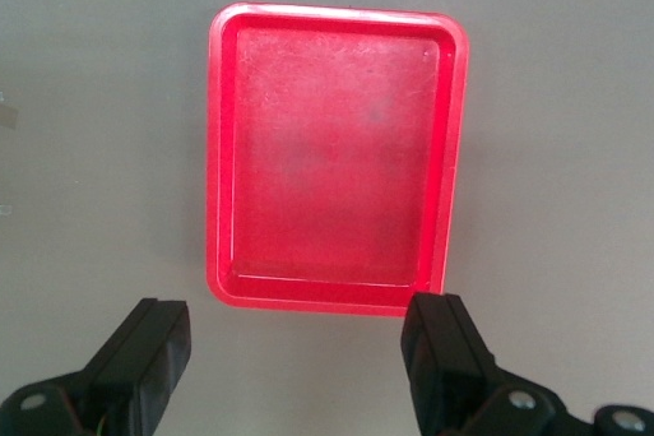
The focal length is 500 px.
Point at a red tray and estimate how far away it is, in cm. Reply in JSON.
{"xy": [335, 103], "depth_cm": 53.8}
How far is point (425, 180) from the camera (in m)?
0.552
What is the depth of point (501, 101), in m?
0.535
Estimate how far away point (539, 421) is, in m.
0.112
